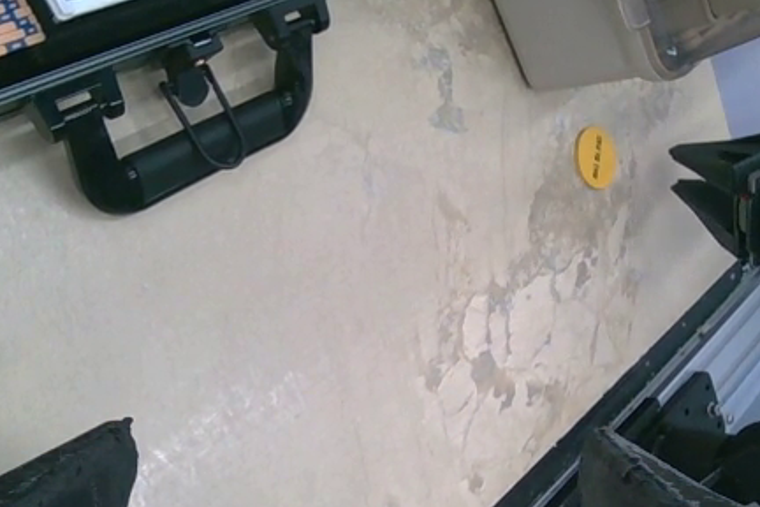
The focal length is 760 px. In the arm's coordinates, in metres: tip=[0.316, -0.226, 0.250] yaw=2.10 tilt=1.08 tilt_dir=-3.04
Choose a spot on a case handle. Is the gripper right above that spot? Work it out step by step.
Case handle: pixel (131, 182)
Where the gripper would land: (48, 404)
Error right in the image ≈ 0.024 m
Error up in the image ≈ 0.099 m
Image right, in the arm's axes = (cos(yaw), sin(yaw)) = (cos(2.10), sin(2.10)) = (-0.505, 0.863)
Image up, in the arm's axes = (-sin(yaw), cos(yaw)) = (-0.863, -0.505)
Move = error right × image right + error up × image up = 0.024 × (-0.505, 0.863) + 0.099 × (-0.863, -0.505) = (-0.098, -0.029) m
New position = tip + move = (0.316, -0.226) + (-0.098, -0.029) = (0.218, -0.255) m
Length of the move = √((-0.098)² + (-0.029)²) = 0.102 m
Lined up (within 0.02 m)? 0.102 ≥ 0.02, so no
